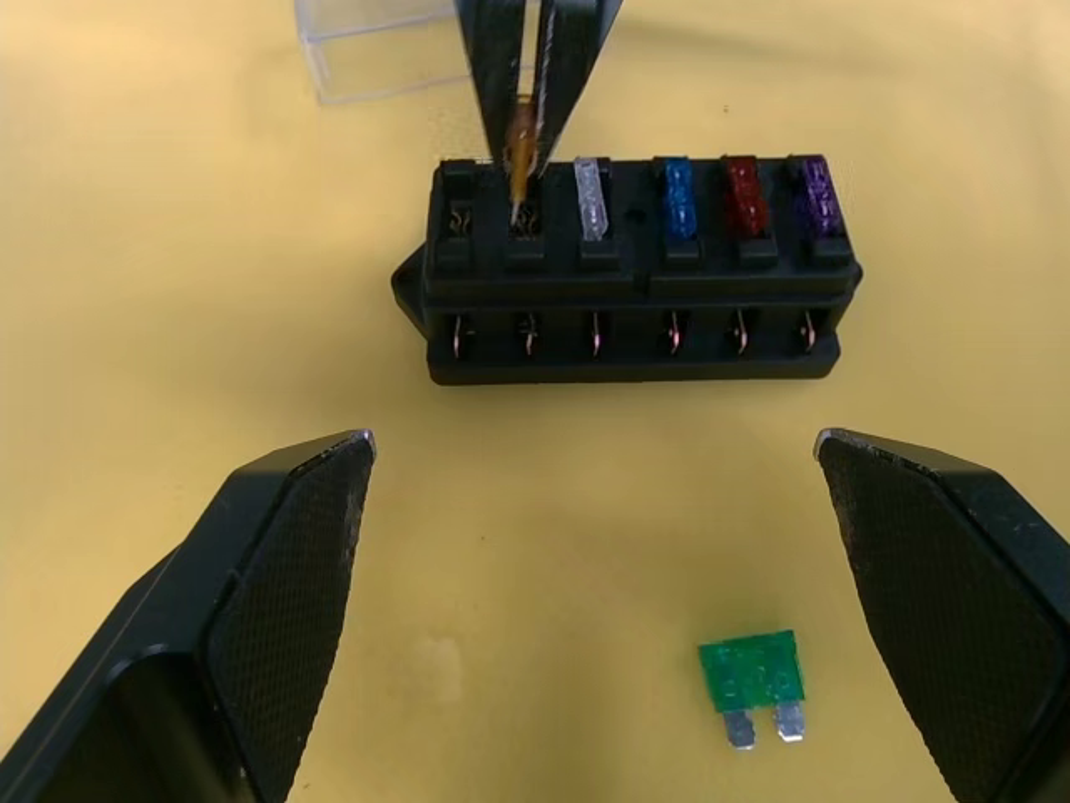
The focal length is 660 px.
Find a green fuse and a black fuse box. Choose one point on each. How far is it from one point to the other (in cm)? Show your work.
Green fuse: pixel (753, 673), depth ≈ 12.2 cm
Black fuse box: pixel (525, 301), depth ≈ 14.1 cm
Offset in the image plane ≈ 8.4 cm
Depth offset = 14.1 - 12.2 = 1.9 cm
Straight-line distance = √(offset in the image plane² + depth offset²) = √(8.4² + 1.9²) = 8.6 cm
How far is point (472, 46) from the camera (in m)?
0.114
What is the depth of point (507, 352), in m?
0.151
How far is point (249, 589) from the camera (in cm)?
6.2
